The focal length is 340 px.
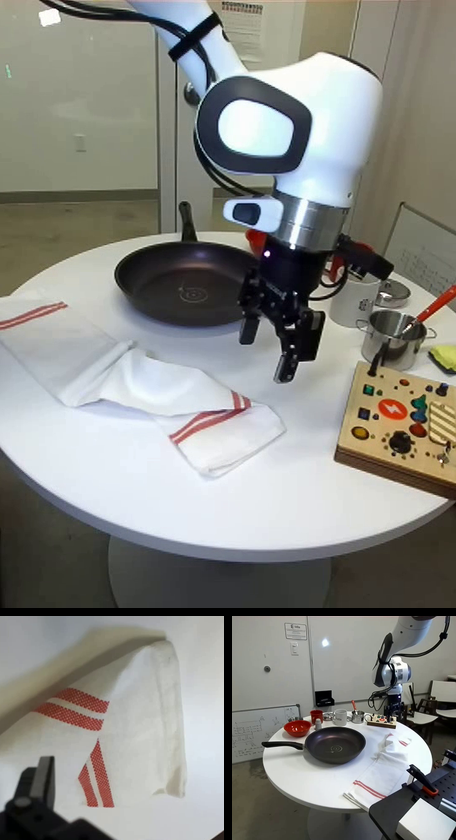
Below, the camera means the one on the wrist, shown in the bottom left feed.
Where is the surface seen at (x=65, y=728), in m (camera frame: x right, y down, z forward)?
(-0.033, 0.000, 0.239)

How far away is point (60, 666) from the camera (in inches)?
9.62

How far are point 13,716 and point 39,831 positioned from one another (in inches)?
6.81

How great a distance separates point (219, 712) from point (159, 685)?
0.198 feet

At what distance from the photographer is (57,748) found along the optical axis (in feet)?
0.806

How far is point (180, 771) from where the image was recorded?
12.33 inches

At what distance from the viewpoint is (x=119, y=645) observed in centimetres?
24.3

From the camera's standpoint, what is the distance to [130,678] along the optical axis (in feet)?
0.821

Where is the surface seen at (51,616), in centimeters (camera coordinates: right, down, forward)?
(-4.0, -7.5, 22.5)

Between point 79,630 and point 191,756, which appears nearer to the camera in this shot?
point 79,630

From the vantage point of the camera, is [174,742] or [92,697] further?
[174,742]

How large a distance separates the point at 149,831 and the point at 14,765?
6.77 inches

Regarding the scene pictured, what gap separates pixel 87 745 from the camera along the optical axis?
10.07 inches

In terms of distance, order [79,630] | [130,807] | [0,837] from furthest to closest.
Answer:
[130,807]
[79,630]
[0,837]

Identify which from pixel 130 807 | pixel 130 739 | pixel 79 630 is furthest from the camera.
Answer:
pixel 130 807

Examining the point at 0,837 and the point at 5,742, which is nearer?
the point at 0,837

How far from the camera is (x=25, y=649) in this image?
234mm

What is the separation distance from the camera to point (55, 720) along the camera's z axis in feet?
0.773

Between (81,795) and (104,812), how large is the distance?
0.036m

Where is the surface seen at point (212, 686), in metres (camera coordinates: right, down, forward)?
(0.077, -0.032, 0.272)

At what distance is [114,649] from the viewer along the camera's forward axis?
244 millimetres

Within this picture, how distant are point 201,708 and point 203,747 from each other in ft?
0.133
